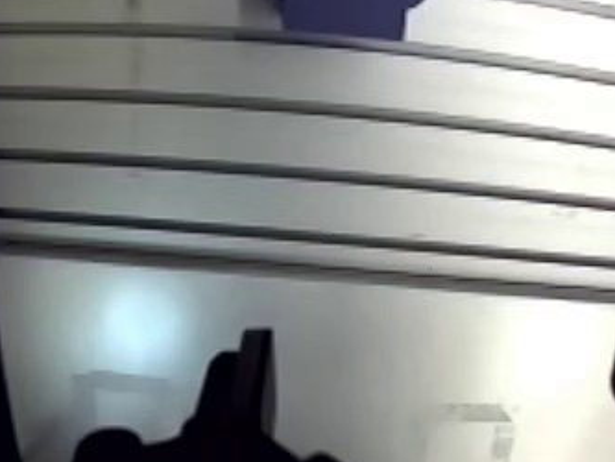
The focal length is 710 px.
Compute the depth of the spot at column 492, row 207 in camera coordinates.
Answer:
Roughly 533 mm
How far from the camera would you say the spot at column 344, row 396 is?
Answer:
Roughly 589 mm
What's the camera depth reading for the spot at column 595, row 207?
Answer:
Roughly 532 mm
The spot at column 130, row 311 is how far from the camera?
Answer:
Roughly 559 mm
